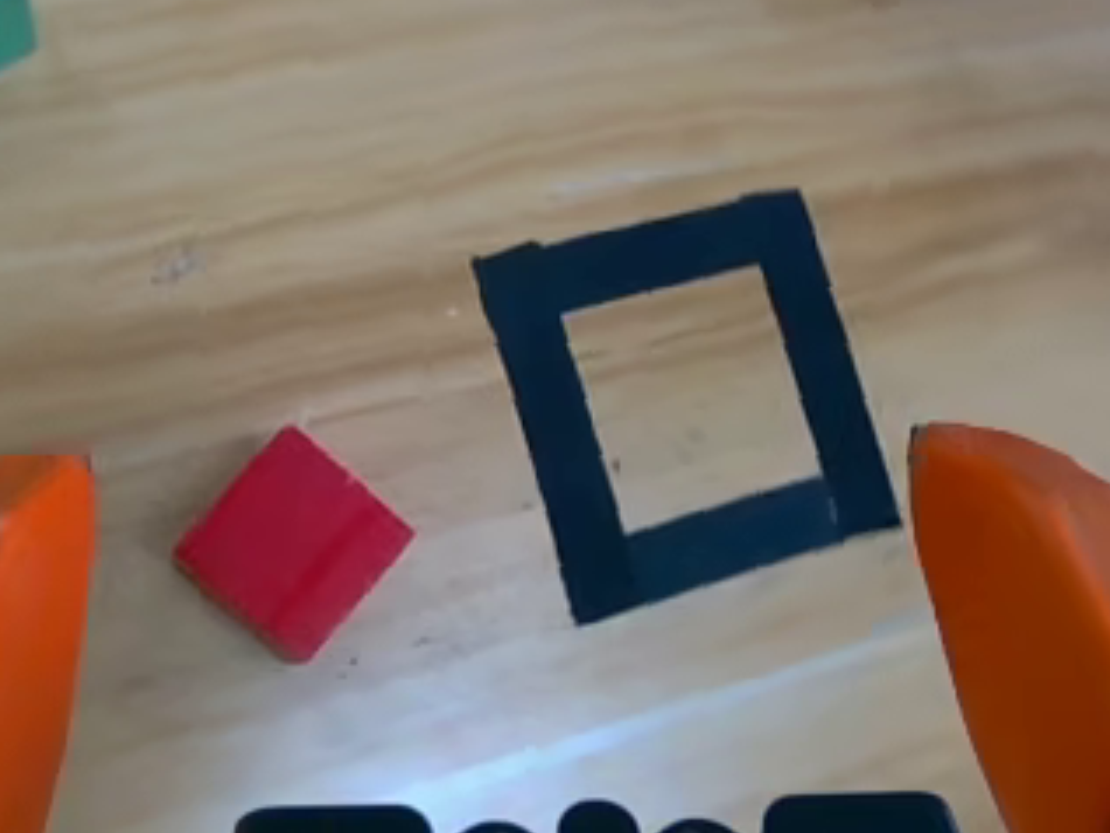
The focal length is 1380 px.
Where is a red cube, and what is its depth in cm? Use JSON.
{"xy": [295, 540], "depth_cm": 31.6}
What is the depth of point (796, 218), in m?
0.401
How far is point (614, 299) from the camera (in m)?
0.385
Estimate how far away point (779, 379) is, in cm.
39.1
